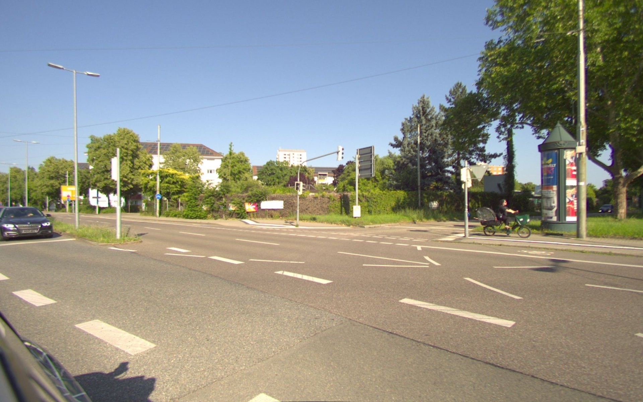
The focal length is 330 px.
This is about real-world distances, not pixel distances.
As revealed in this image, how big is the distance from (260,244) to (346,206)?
18.7 meters

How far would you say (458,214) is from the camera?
34.1 metres

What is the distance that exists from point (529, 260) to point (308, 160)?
16.3 meters

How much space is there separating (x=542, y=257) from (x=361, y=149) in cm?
1857

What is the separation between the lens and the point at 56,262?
29.5ft

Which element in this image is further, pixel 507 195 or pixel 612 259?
pixel 507 195

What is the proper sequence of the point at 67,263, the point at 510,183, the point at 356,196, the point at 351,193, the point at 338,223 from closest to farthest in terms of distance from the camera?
the point at 67,263 → the point at 338,223 → the point at 356,196 → the point at 351,193 → the point at 510,183

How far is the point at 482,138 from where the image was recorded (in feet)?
92.8

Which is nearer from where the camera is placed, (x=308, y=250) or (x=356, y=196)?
(x=308, y=250)

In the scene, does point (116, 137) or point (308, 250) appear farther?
point (116, 137)

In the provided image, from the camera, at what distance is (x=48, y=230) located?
49.5 ft

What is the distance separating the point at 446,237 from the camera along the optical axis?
16.0 meters

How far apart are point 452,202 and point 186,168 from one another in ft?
181

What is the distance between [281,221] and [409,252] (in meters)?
20.5

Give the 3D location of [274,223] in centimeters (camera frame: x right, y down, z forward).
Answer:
(-355, 195, 2835)

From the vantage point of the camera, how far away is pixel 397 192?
35687 millimetres

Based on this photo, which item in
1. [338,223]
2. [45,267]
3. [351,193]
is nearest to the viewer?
[45,267]

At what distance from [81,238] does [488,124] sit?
27871mm

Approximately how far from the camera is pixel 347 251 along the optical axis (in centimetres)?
1050

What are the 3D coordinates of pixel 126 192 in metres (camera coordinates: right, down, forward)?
(-33.79, -1.34, 59.53)

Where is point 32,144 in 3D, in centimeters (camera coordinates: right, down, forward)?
(-3292, -619, 3872)

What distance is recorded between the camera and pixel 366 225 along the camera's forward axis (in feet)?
79.1

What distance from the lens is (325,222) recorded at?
26.7m
